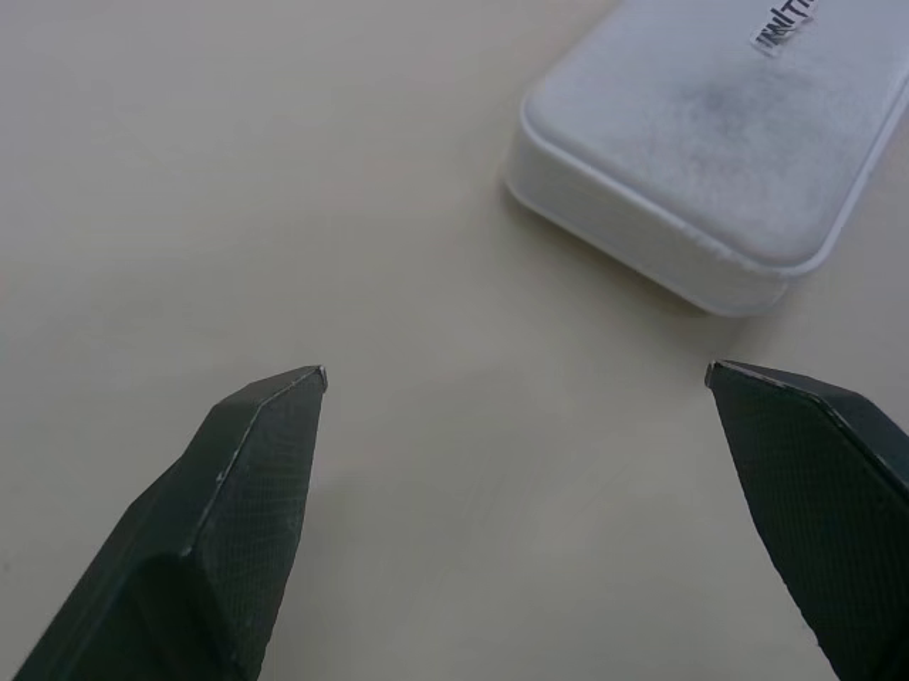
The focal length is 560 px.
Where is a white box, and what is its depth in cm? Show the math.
Position in the image: (725, 158)
Endpoints: (584, 38), (864, 186)
Apparent size = √((864 − 584)² + (186 − 38)²) = 317 px
Actual size ≈ 8.4 cm
Depth = focal length × actual size / apparent size = 560 × 8.4 / 317 = 14.8 cm
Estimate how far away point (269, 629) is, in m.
0.071
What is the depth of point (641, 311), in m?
0.155
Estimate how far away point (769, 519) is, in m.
0.081
